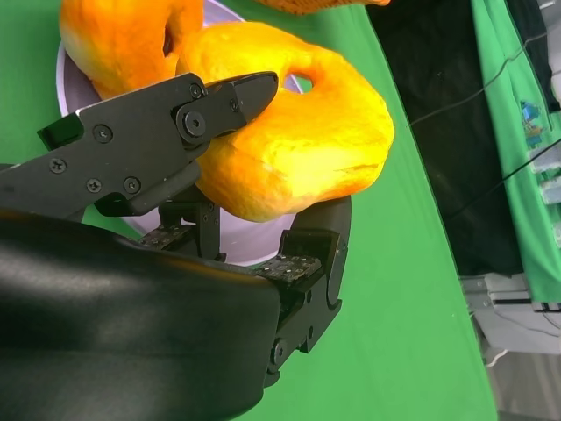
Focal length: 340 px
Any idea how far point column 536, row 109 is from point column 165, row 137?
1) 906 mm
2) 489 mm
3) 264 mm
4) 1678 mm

1) 906 mm

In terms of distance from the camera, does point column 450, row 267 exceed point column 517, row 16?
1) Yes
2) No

2) No

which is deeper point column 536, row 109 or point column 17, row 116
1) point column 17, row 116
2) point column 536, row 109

2) point column 536, row 109

